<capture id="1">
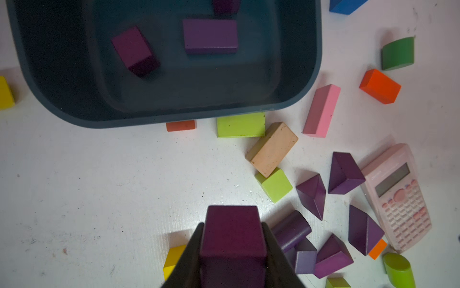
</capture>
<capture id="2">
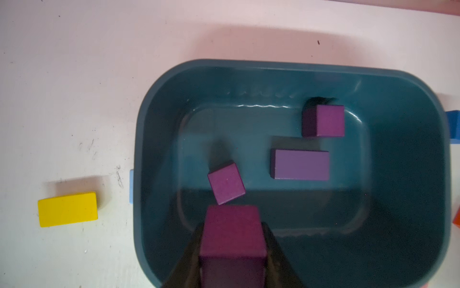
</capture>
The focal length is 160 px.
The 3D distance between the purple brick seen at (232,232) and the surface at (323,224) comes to 15.2cm.
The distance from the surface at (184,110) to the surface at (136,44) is 9.0cm.
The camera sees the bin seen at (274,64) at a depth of 11.7cm.
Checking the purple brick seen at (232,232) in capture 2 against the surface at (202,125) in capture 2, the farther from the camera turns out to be the surface at (202,125) in capture 2.
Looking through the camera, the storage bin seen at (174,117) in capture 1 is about 13.3cm away.
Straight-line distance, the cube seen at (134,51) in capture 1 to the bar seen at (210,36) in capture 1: 7.8cm.
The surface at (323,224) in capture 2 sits 18.3cm from the camera.
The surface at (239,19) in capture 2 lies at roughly 18.5cm from the camera.
